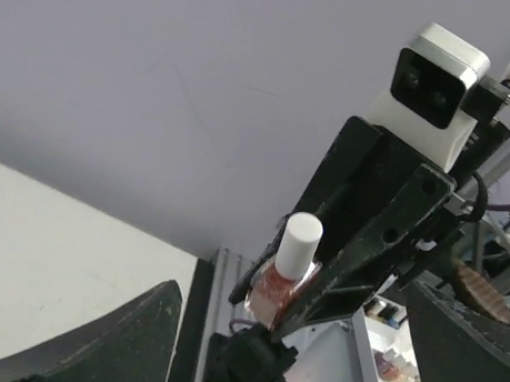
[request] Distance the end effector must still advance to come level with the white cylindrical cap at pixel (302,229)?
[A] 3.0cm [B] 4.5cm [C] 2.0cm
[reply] B
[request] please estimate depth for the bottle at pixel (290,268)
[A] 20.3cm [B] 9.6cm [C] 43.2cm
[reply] A
